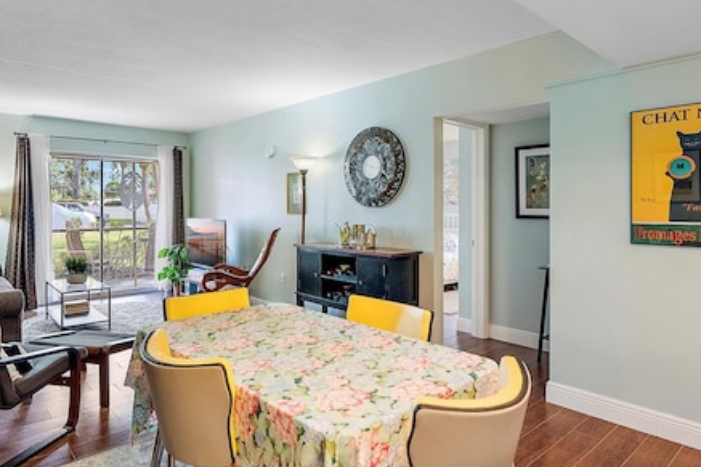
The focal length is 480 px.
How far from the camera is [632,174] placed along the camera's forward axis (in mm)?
2977

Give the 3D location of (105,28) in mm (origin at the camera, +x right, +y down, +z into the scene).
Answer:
(-1629, -1360, 2957)

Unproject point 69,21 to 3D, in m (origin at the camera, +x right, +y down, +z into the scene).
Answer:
(-1.80, -1.35, 2.84)

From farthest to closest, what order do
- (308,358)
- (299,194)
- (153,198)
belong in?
1. (153,198)
2. (299,194)
3. (308,358)

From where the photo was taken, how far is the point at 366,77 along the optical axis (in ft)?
14.2

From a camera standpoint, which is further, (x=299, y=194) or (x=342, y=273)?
(x=299, y=194)

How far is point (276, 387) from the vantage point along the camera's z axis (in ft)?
5.12

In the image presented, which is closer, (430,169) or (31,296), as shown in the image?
(430,169)

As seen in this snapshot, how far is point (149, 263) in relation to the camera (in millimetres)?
7238

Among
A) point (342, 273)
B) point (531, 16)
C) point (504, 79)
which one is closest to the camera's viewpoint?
point (531, 16)

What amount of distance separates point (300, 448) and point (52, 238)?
626 cm

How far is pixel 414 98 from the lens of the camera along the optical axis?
4.16 meters

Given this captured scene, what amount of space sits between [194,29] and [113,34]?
23.5 inches

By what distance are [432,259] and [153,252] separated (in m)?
4.88

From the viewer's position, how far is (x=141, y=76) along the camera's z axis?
13.5 feet

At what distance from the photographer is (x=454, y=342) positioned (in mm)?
4697

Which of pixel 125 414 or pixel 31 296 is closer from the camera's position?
pixel 125 414

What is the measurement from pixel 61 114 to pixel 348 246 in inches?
171

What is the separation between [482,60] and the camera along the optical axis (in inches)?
144

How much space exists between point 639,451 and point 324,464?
231 cm

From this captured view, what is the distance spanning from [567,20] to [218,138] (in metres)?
5.40

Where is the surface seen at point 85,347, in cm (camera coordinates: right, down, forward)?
(-167, 71, 290)

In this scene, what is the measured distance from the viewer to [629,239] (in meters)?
3.04
